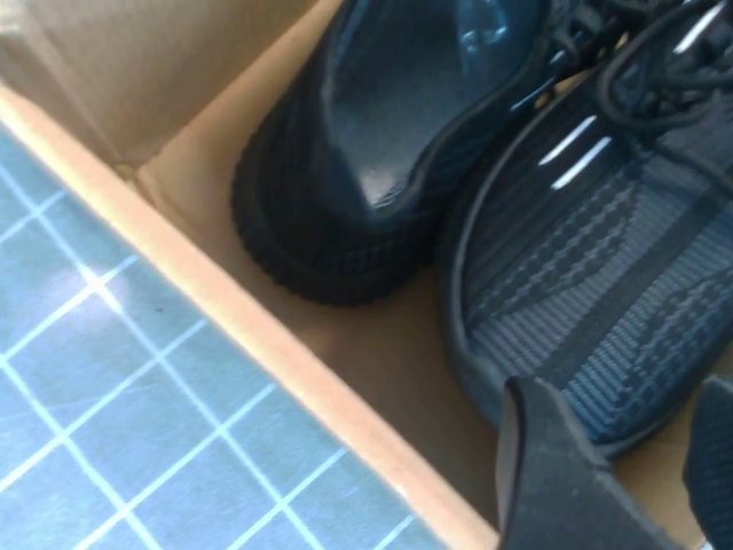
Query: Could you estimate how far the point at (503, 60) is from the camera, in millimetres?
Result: The point at (503, 60) sits about 241 mm away.
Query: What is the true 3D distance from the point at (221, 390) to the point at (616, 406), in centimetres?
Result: approx 16.1 cm
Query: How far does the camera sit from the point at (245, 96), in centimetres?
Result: It's 30.7 cm away.
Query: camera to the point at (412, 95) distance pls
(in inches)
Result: Looks like 9.5 in.
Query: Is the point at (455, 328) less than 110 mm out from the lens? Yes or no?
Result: no
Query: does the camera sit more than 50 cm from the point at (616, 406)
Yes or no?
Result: no
